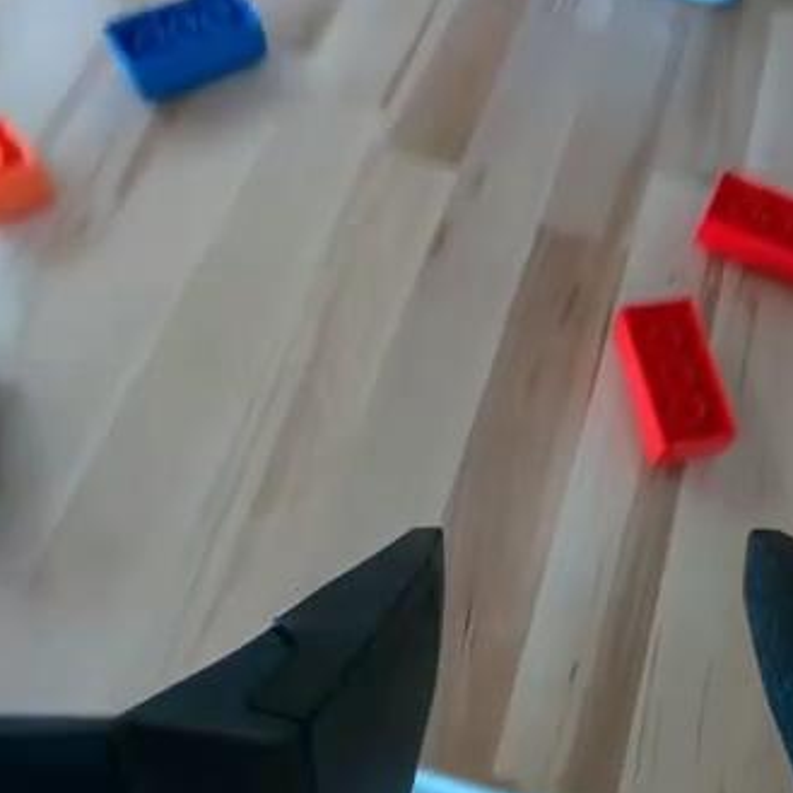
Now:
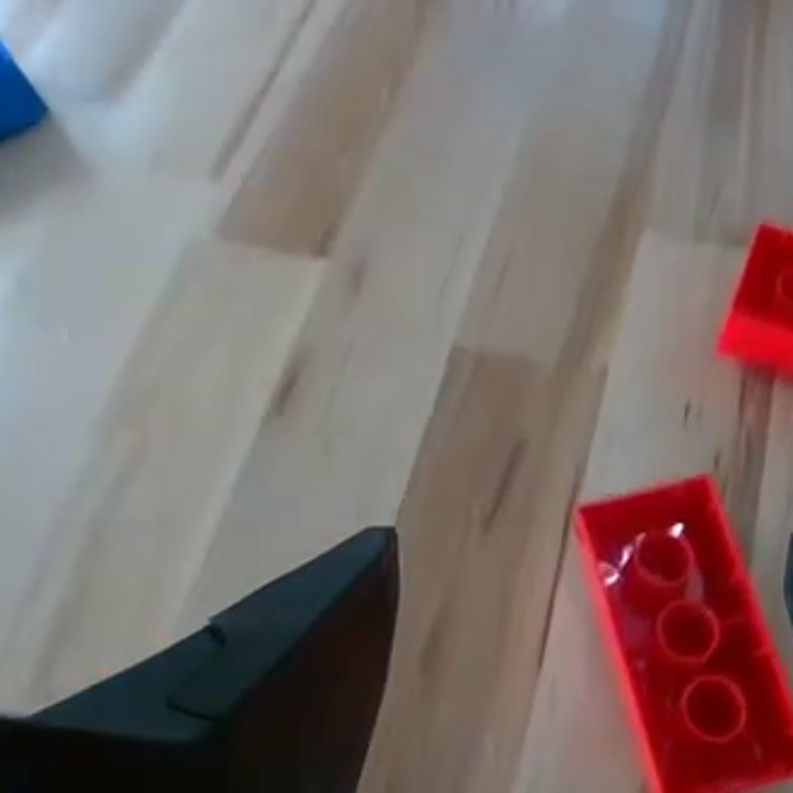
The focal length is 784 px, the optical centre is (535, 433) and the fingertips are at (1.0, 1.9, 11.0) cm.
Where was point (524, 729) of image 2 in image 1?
[580, 430]
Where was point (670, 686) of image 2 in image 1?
[666, 396]
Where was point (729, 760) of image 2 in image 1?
[692, 430]
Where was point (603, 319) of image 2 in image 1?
[628, 219]
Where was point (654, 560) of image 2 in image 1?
[659, 337]
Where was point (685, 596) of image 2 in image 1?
[676, 356]
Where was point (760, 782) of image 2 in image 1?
[707, 445]
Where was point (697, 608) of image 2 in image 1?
[682, 363]
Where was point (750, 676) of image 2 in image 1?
[708, 396]
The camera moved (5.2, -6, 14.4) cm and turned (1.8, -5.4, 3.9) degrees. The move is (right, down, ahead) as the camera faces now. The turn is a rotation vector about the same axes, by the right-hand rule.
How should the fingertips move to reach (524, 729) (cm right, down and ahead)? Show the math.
In image 1: (580, 430)
Lens distortion: small
Without the rotation = (580, 430) rotated by (-1.8, 5.4, -3.9) degrees = (655, 449)
Shift in y = 449 − 729 = -280 px
Pixels from centre = 449 − 433 = 16 px
Depth = (focal length × move down − pixels from centre × move ahead) / shift = (784 × (-6) − 16 × 14.4) / (-280) = (-4704 − 230.4) / (-280) = -4934.4 / (-280) = 17.6 cm
Right of the camera = (x − centre x) × depth / focal length = (524 − 535) × 17.6 / 784 = -0.2 cm
Down from the camera = (y − centre y) × depth / focal length = (729 − 433) × 17.6 / 784 = 6.6 cm
Offset = (right, down, depth) − fingertips = (-0.2, 6.6, 17.6) − (1.0, 1.9, 11.0) = (-1.2, 4.7, 6.6) cm
If I closed now, would that point be between the fingertips? no
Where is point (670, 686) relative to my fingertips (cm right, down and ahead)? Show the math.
In image 1: (666, 396)
Lens distortion: small
Without the rotation = (666, 396) rotated by (-1.8, 5.4, -3.9) degrees = (741, 409)
Shift in y = 409 − 686 = -277 px
Pixels from centre = 409 − 433 = -24 px
Depth = (focal length × move down − pixels from centre × move ahead) / shift = (784 × (-6) − (-24) × 14.4) / (-277) = (-4704 − (-345.6)) / (-277) = -4358.4 / (-277) = 15.7 cm
Right of the camera = (x − centre x) × depth / focal length = (670 − 535) × 15.7 / 784 = 2.7 cm
Down from the camera = (y − centre y) × depth / focal length = (686 − 433) × 15.7 / 784 = 5.1 cm
Offset = (right, down, depth) − fingertips = (2.7, 5.1, 15.7) − (1.0, 1.9, 11.0) = (1.7, 3.2, 4.7) cm
If I closed now, would that point be between the fingertips? no
